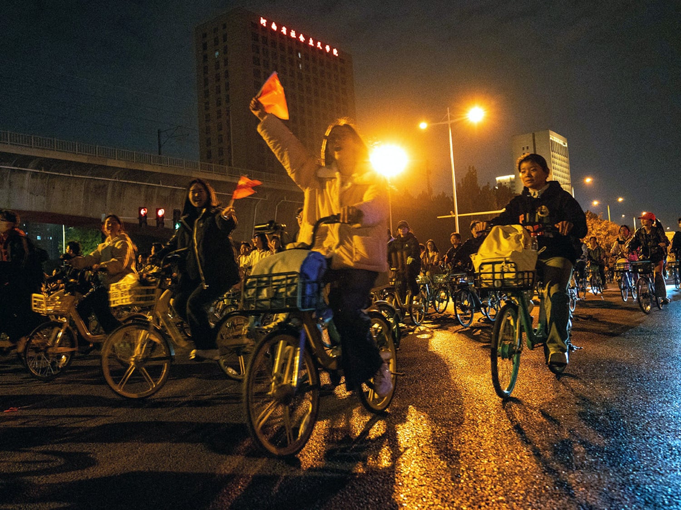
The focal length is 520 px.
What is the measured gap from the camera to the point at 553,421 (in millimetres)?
3568

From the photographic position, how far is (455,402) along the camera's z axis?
4.19m

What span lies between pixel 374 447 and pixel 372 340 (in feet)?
2.29

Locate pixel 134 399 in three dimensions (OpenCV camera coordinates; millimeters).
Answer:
(-1882, 1320, 4738)

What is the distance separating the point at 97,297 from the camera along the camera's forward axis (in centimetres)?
639

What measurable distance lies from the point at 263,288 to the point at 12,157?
3371cm

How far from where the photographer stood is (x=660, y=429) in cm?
332

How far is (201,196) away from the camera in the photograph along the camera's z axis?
17.7 ft

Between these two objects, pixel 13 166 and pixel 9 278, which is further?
pixel 13 166

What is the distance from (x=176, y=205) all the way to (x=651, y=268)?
3683 centimetres

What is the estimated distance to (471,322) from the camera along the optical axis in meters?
10.5

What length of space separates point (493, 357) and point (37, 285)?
5960 mm

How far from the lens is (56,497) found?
8.65 feet

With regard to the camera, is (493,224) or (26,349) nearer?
(493,224)

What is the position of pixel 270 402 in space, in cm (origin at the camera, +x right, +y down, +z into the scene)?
(-41, 86, 302)

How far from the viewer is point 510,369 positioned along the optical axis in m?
4.28

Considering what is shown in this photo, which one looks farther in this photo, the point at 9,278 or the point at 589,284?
the point at 589,284

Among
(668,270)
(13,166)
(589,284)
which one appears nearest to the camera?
(589,284)

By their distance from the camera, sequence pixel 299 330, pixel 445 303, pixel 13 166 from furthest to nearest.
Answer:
pixel 13 166, pixel 445 303, pixel 299 330

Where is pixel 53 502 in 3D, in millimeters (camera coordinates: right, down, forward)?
(-1423, 1233, 2572)

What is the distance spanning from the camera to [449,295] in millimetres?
12469

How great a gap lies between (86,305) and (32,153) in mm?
29484

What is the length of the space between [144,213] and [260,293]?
24.3 meters
